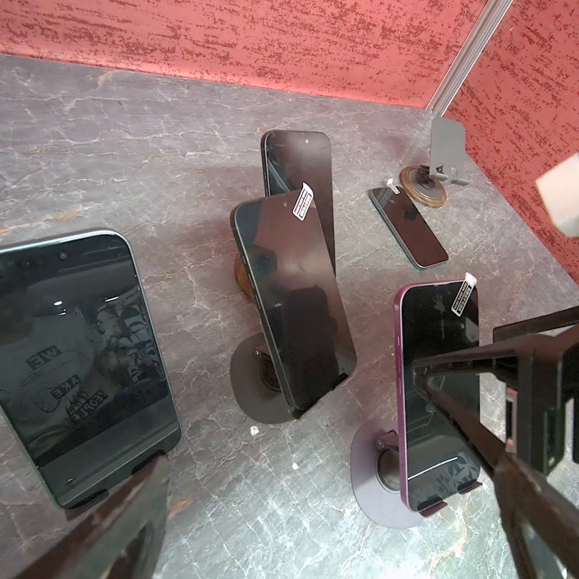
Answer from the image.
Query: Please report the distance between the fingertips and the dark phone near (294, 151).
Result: The separation between the fingertips and the dark phone near (294, 151) measures 25.4 centimetres.
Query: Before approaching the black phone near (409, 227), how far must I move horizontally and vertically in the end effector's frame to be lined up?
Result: The in-plane displacement from the gripper axis to the black phone near (409, 227) amounts to 12.1 centimetres to the right and 5.9 centimetres down.
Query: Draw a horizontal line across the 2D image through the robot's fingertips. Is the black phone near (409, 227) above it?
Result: Yes.
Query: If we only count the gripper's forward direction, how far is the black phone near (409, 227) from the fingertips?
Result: The forward offset of the black phone near (409, 227) from the gripper's fingertips along the gripper's axis is 41.8 centimetres.
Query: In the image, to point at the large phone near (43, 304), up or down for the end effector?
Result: Seen from the hand camera, aiming at the large phone near (43, 304) calls for a shift up.
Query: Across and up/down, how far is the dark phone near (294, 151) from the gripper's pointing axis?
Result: The alignment correction needed for the dark phone near (294, 151) in the tool frame is 3.1 centimetres to the left and 5.9 centimetres up.
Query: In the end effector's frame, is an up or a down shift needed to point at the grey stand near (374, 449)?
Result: To aim directly at the grey stand near (374, 449), the end effector must shift, in its own frame, down.
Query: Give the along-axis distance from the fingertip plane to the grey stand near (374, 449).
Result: For the fingertips to be even with the grey stand near (374, 449), the arm must advance 14.6 centimetres.
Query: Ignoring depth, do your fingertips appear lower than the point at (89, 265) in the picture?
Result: Yes.
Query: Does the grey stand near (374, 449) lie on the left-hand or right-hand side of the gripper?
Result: Compared with the jaws, the grey stand near (374, 449) is off to the right.
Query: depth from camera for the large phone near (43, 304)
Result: The large phone near (43, 304) sits 15.2 centimetres from the camera.
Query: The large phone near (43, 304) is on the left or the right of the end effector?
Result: To line up with the large phone near (43, 304), the gripper must shift left.
